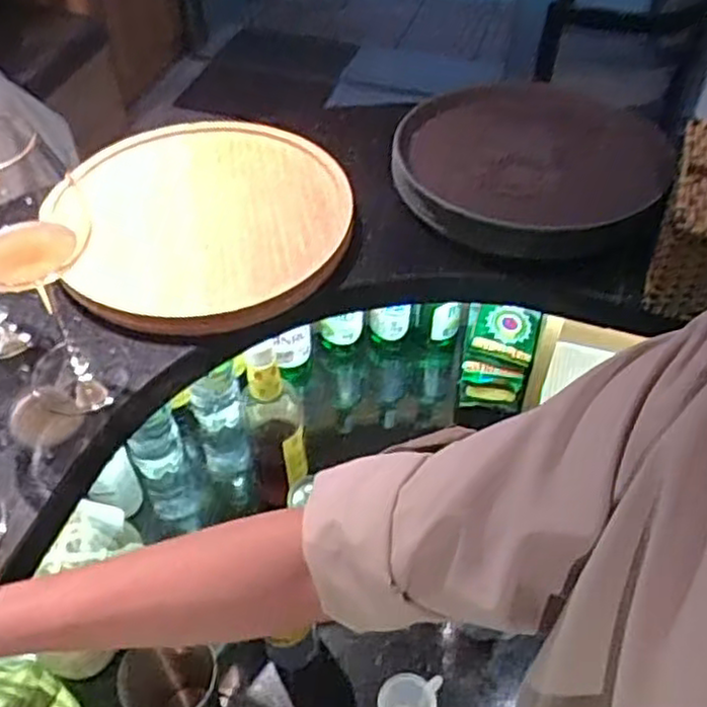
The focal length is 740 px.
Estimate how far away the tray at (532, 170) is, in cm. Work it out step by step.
Edge pixels: (391, 170), (676, 170)
Real size ≈ 29.0 cm
Size in the image = 676 − 391 = 285 px
Distance = focal length × real size ÷ size in the image = 740 × 29.0 ÷ 285 = 75.3 cm
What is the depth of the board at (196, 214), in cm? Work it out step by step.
Edge pixels: (38, 218), (354, 218)
Real size ≈ 30.1 cm
Size in the image = 354 − 38 = 316 px
Distance = focal length × real size ÷ size in the image = 740 × 30.1 ÷ 316 = 70.5 cm
